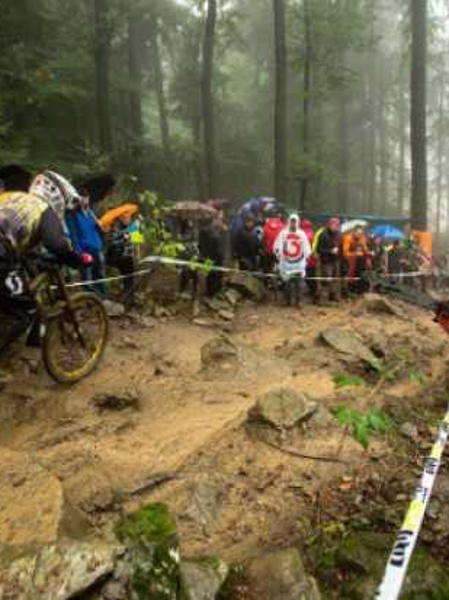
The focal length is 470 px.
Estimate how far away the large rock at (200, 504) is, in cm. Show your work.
Edge pixels: (210, 481), (197, 525)
True size ~ 29.6 cm
Size in pixels = sqrt((210 - 197)**2 + (525 - 481)**2) = 46 px
Distance = focal length * true size / size in pixels = 470 * 29.6 / 46 = 302.4 cm
